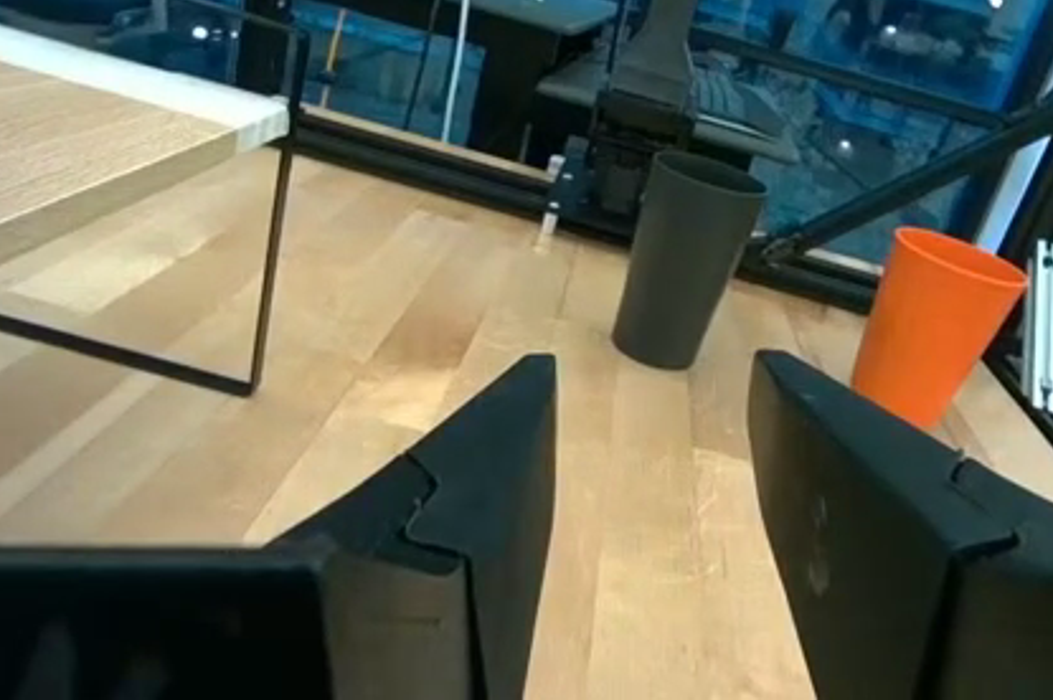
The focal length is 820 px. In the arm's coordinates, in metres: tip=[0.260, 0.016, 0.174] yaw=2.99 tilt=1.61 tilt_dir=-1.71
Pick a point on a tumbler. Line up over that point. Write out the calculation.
Tumbler: at (681, 257)
Going straight down, the gripper lands: below the picture
Offset right in the picture ≈ 0.085 m
Offset up in the picture ≈ 0.402 m
Picture right, in the arm's axes = (cos(yaw), sin(yaw)) = (cos(2.99), sin(2.99)) = (-0.989, 0.151)
Picture up, in the arm's axes = (-sin(yaw), cos(yaw)) = (-0.151, -0.989)
Move = offset right × picture right + offset up × picture up = 0.085 × (-0.989, 0.151) + 0.402 × (-0.151, -0.989) = (-0.145, -0.385) m
Target = tip + move = (0.260, 0.016) + (-0.145, -0.385) = (0.115, -0.369) m
Length of the move = √((-0.145)² + (-0.385)²) = 0.411 m
Lined up before moving (within 0.02 m)? 0.411 ≥ 0.02, so no
